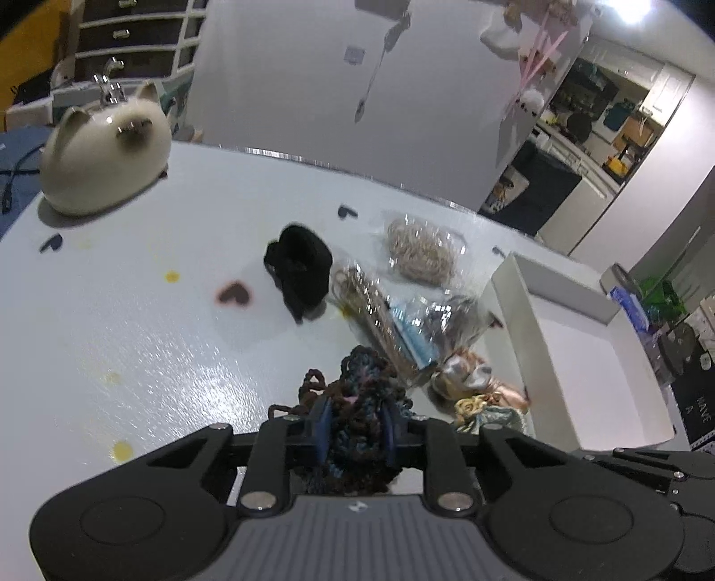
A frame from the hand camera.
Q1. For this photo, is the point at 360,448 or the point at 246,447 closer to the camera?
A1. point at 246,447

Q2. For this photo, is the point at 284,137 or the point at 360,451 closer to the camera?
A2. point at 360,451

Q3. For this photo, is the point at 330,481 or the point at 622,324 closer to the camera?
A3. point at 330,481

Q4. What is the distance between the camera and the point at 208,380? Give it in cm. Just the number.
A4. 22.2

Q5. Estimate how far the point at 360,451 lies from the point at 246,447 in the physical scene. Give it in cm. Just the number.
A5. 5.2

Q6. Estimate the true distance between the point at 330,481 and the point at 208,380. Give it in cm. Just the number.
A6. 13.7

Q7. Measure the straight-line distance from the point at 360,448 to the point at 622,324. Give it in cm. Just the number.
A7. 60.1

